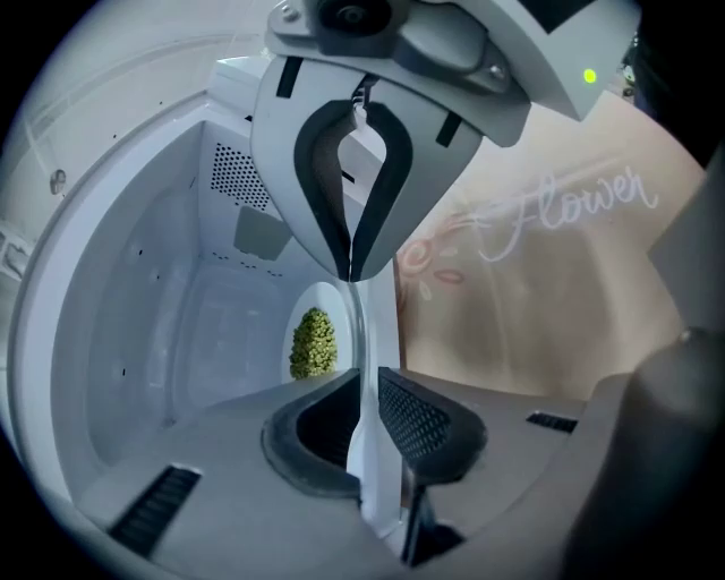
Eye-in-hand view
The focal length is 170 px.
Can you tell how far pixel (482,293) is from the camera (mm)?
116
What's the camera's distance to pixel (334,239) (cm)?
8.8
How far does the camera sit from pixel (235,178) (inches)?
4.8
